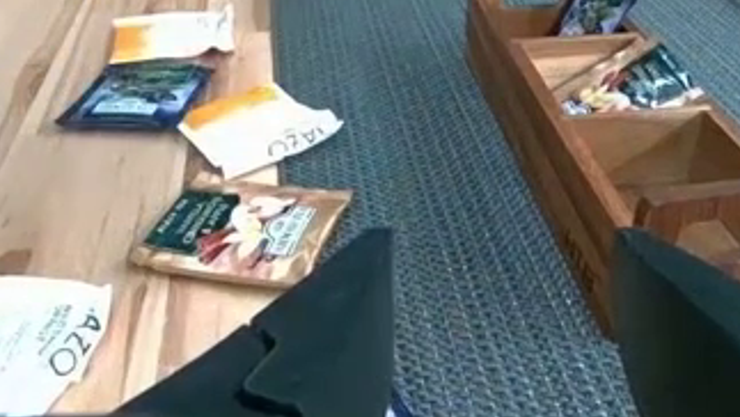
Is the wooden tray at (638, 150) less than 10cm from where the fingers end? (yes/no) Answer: No
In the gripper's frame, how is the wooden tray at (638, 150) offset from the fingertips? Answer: Right by 7.7cm / down by 6.9cm / forward by 21.4cm
